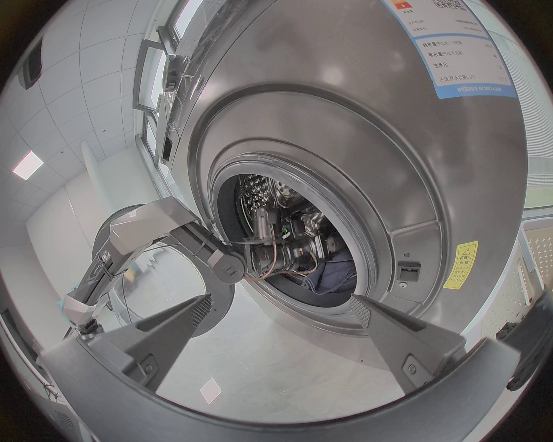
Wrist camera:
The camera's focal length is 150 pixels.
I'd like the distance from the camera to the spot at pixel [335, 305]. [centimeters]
22.5 cm
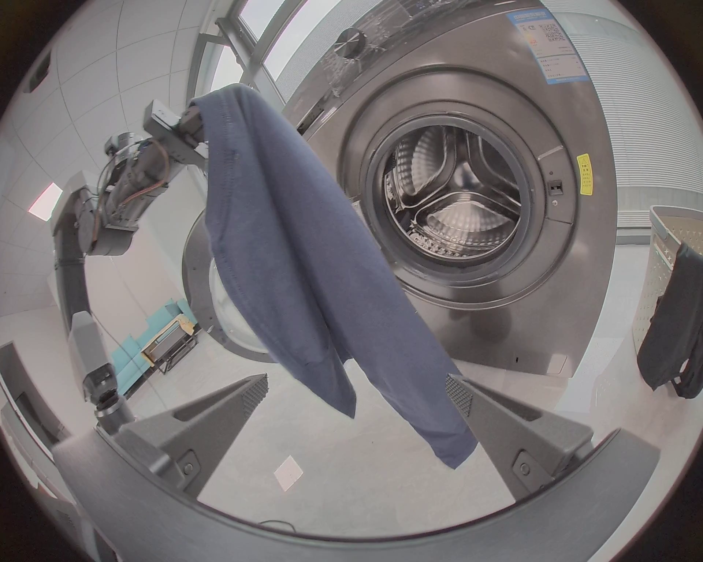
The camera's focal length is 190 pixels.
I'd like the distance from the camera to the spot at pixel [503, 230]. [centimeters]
47.5 cm
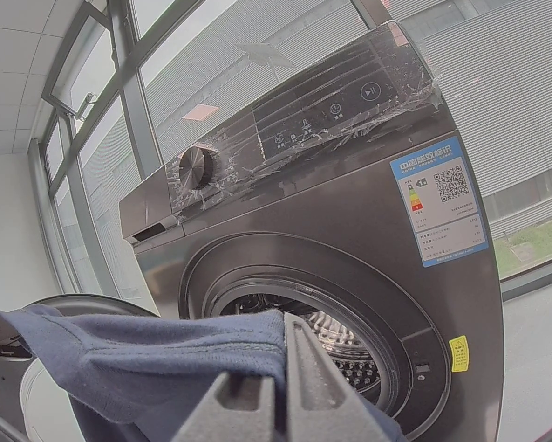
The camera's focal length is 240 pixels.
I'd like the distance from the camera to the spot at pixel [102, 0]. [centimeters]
125.1 cm
